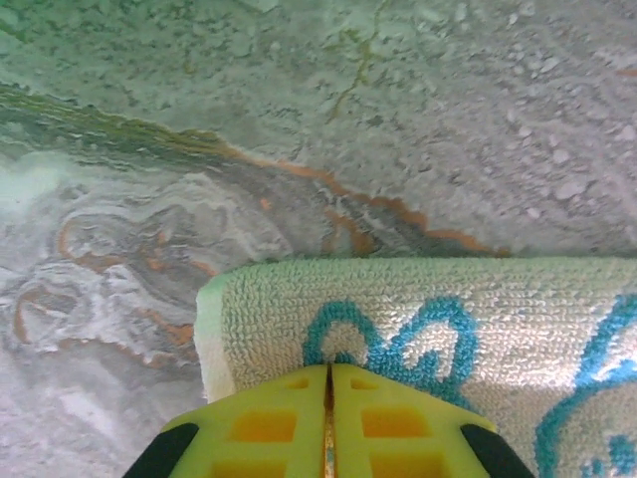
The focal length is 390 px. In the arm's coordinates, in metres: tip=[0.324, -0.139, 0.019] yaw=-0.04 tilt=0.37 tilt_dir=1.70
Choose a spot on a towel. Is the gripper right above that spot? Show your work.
Towel: pixel (447, 299)
Spot straight below the gripper: (329, 379)
Gap right in the picture ≈ 0.026 m
Gap up in the picture ≈ 0.022 m
Picture right, in the arm's axes = (cos(yaw), sin(yaw)) = (cos(-0.04), sin(-0.04)) = (0.999, -0.040)
Picture up, in the arm's axes = (-sin(yaw), cos(yaw)) = (0.040, 0.999)
Move = gap right · picture right + gap up · picture up = 0.026 · (0.999, -0.040) + 0.022 · (0.040, 0.999) = (0.027, 0.021) m
Target = tip + move = (0.324, -0.139) + (0.027, 0.021) = (0.351, -0.118) m
Length of the move = √(0.027² + 0.021²) = 0.034 m
Lined up (within 0.02 m)? 0.034 ≥ 0.02, so no
